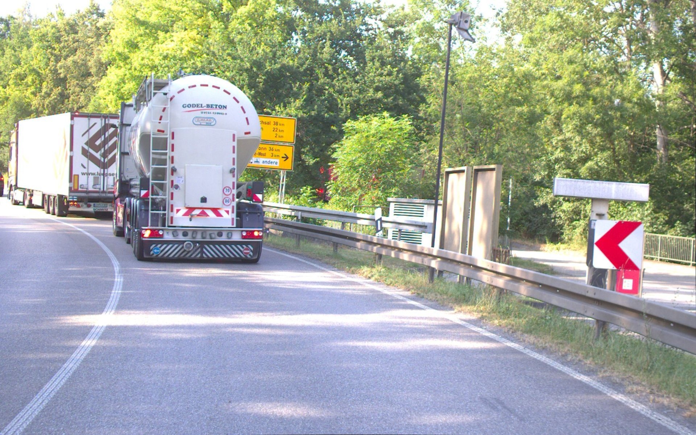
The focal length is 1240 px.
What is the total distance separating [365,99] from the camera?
54.2 meters

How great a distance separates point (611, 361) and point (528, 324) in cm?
295

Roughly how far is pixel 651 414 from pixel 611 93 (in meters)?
39.7

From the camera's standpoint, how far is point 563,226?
56572 mm

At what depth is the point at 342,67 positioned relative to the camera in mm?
55068

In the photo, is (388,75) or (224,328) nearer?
(224,328)

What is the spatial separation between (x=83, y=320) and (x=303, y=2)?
44406 mm

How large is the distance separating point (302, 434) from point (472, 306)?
8770 millimetres

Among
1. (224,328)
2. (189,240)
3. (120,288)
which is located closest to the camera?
(224,328)

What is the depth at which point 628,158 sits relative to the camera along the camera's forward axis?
5133 centimetres

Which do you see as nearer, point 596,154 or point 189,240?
point 189,240

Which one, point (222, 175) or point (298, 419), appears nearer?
point (298, 419)

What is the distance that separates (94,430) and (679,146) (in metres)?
56.9

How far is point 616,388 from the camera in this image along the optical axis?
9881mm

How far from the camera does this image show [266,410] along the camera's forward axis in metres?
8.51

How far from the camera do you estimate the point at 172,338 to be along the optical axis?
1242cm

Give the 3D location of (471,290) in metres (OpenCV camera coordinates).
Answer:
(1.78, 1.08, 17.53)

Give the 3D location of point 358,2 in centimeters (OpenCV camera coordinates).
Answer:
(61, -984, 5844)

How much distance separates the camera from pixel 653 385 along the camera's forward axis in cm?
987

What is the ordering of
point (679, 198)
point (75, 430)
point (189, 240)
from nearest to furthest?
point (75, 430) < point (189, 240) < point (679, 198)

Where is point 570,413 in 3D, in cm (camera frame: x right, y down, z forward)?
(159, 140, 875)

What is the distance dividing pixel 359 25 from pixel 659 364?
48.2 meters

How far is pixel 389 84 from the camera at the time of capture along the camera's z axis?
5467 cm
